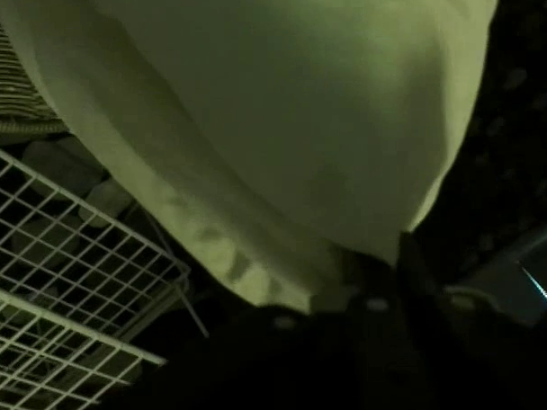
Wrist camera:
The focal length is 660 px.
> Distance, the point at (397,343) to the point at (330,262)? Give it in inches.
1.9 inches
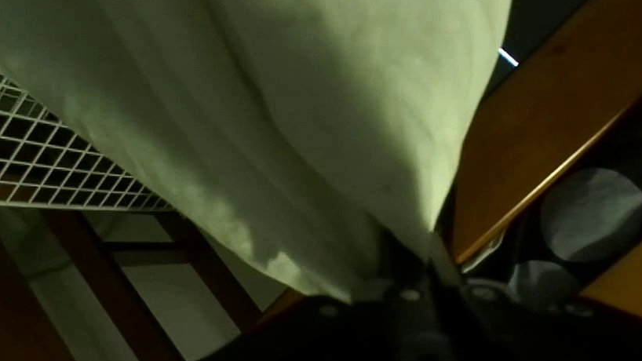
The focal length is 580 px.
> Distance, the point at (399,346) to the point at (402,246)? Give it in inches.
2.1 inches
